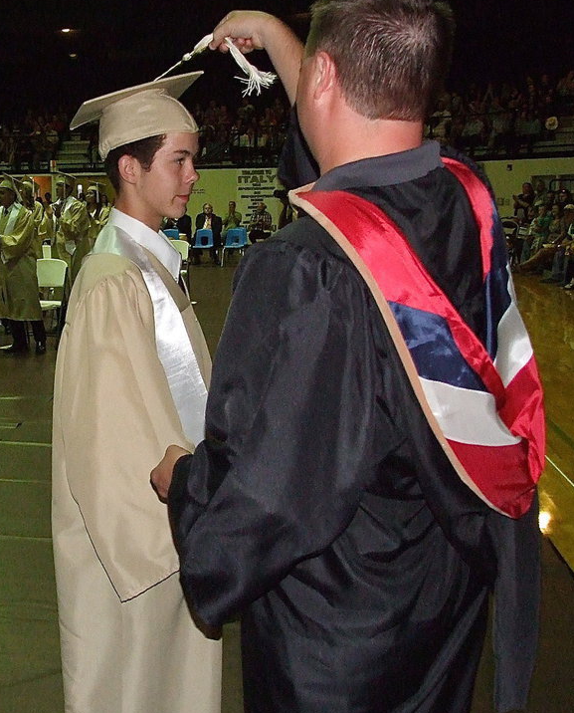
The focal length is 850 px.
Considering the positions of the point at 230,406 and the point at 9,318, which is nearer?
the point at 230,406

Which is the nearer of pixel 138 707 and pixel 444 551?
pixel 444 551

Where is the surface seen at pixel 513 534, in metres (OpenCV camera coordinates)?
(0.30, 0.24, 1.14)

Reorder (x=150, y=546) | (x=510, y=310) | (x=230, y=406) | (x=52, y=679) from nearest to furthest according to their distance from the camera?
(x=230, y=406) → (x=510, y=310) → (x=150, y=546) → (x=52, y=679)

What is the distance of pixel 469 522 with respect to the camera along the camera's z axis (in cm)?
110

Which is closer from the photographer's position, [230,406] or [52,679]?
[230,406]

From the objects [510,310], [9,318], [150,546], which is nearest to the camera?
[510,310]

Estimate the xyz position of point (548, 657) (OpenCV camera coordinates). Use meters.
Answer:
(0.79, 0.91, 2.56)

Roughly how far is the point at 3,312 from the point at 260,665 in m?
7.69

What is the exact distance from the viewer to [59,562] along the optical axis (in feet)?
5.88

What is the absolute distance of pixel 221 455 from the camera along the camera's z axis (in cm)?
101

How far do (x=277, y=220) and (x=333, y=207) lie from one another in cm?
1960

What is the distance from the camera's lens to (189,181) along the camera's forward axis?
200cm

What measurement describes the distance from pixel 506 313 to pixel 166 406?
2.51ft

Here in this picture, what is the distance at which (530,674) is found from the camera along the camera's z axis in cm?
123

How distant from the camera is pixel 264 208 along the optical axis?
19476mm

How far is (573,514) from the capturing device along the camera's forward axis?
373cm

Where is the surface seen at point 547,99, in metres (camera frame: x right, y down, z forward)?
(5.43, -5.36, 17.65)

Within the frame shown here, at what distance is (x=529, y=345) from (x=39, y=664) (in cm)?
198

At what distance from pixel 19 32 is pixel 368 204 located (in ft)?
62.1

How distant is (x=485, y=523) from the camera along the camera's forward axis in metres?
1.13

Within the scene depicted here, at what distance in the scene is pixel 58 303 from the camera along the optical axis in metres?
8.72

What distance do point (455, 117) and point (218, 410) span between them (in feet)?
61.2
